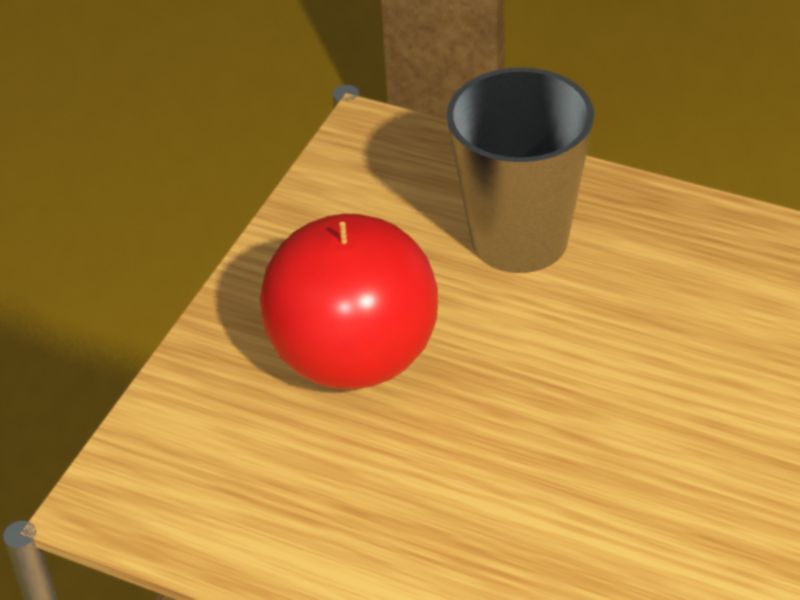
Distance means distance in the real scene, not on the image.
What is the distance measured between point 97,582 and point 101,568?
1.501 metres

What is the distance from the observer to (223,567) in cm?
73.3

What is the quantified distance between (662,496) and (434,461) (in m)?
0.096

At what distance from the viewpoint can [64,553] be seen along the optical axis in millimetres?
744

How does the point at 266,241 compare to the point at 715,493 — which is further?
the point at 266,241

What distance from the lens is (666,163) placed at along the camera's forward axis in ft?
8.829

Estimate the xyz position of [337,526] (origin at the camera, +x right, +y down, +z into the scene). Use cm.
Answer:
(-2.6, 9.3, 74.5)

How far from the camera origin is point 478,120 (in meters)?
0.833

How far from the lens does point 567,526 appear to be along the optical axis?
74.0 centimetres

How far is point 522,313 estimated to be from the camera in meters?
0.825

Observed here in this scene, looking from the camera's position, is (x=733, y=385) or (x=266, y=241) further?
(x=266, y=241)

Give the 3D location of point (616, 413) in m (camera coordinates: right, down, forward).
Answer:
(0.093, 0.049, 0.781)

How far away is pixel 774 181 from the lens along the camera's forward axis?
8.705 feet

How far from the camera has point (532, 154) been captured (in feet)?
2.793

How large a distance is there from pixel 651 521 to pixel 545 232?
0.151 metres

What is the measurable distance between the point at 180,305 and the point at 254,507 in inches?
70.57

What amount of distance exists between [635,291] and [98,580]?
1492 mm

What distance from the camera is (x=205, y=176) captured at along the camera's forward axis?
2716 mm

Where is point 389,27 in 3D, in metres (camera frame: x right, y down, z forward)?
(-0.014, -0.375, 2.499)

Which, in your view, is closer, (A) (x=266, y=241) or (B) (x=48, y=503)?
(B) (x=48, y=503)

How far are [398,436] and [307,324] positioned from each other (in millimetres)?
66
